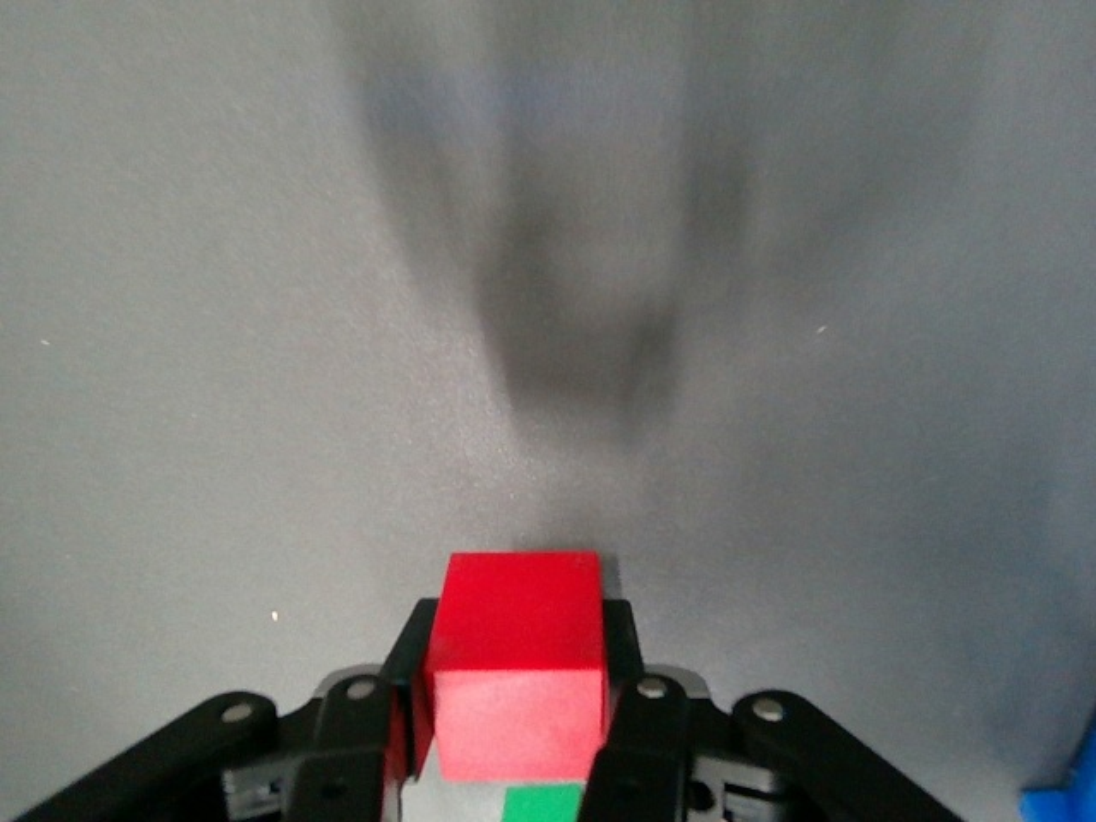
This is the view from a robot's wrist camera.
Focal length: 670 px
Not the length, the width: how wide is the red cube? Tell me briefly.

My estimate is 3.4 cm.

